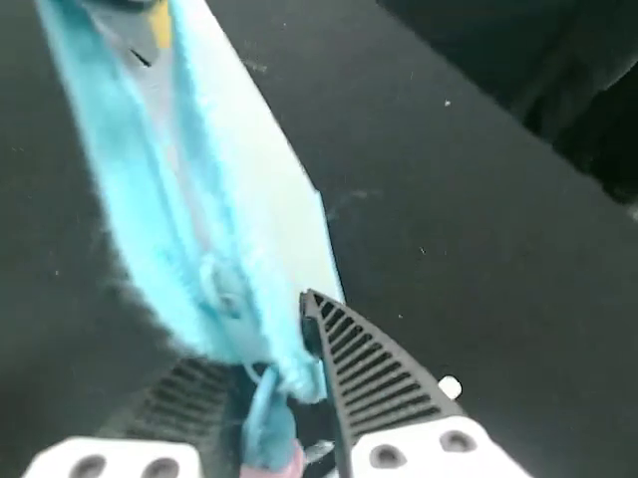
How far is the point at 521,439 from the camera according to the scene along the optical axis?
27.7 cm

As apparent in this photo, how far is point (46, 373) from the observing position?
241 millimetres

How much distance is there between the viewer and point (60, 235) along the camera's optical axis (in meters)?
0.281

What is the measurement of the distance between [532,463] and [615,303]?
0.150m

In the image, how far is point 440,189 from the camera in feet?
1.208

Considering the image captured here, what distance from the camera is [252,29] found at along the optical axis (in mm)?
424

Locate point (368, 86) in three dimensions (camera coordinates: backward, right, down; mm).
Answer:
(-416, 50, -135)

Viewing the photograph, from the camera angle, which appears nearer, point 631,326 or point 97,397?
point 97,397

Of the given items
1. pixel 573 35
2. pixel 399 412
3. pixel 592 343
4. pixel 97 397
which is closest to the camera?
pixel 399 412

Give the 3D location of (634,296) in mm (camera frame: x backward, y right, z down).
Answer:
(-353, 250, 49)

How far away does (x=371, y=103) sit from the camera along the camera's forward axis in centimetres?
40.5

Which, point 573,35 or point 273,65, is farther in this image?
point 573,35

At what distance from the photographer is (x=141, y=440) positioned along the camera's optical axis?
2.96 inches

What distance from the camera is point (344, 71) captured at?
16.53 inches

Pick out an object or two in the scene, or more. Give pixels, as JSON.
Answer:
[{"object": "pouch", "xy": [199, 219]}]

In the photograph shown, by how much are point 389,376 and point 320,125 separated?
0.312 metres

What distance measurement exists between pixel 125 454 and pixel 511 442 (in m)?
0.269

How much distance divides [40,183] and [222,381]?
265 mm
